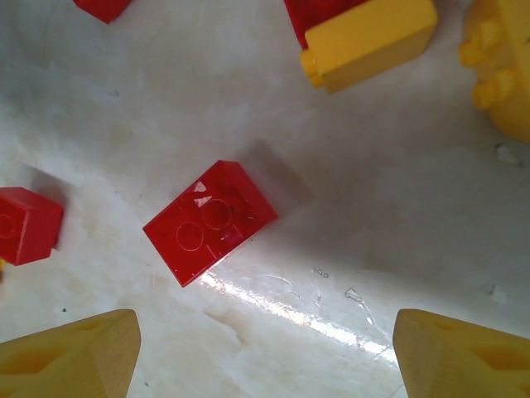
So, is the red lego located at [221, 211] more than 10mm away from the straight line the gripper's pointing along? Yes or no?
Yes
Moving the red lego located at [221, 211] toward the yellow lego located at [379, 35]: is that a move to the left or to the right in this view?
Right
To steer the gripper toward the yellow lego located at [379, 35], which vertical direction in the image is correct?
Up
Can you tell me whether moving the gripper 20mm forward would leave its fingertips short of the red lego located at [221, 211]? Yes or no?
Yes
